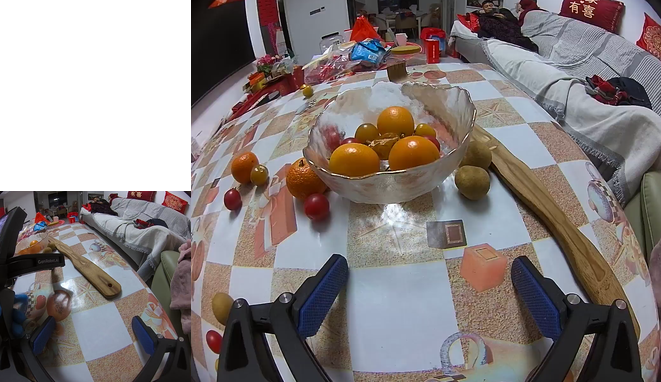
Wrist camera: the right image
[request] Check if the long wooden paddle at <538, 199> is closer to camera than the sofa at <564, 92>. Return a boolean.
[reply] true
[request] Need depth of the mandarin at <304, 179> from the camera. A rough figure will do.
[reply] 12 centimeters
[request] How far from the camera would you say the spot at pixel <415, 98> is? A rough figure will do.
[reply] 17 centimeters
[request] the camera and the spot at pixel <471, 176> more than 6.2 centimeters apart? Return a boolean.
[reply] true
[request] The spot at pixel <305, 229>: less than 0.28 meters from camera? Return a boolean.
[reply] true
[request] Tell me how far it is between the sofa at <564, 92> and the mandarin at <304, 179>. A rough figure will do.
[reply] 100 centimeters
